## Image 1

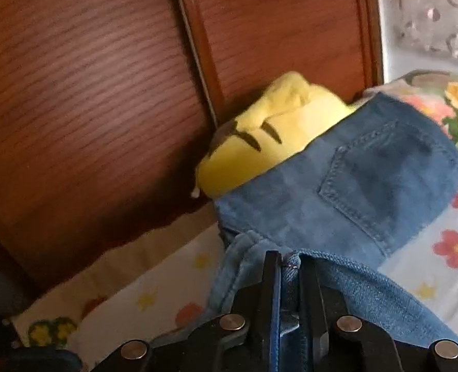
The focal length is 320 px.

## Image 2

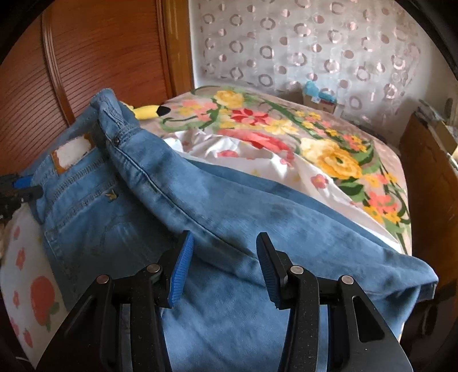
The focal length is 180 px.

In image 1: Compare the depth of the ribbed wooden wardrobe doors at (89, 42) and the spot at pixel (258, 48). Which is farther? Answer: the spot at pixel (258, 48)
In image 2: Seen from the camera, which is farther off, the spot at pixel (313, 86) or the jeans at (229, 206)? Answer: the spot at pixel (313, 86)
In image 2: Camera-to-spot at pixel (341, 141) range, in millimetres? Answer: 752 millimeters
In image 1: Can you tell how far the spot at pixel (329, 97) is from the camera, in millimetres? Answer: 700 millimeters
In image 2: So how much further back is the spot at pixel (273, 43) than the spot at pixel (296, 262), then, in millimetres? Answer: 1058 millimeters
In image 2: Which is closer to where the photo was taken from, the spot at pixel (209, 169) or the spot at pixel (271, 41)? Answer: the spot at pixel (209, 169)
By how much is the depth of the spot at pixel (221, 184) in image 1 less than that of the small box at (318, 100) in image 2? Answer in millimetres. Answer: 587 millimeters
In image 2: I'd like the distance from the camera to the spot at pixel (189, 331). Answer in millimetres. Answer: 91 millimeters
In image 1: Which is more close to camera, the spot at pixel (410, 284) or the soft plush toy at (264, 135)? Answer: the spot at pixel (410, 284)
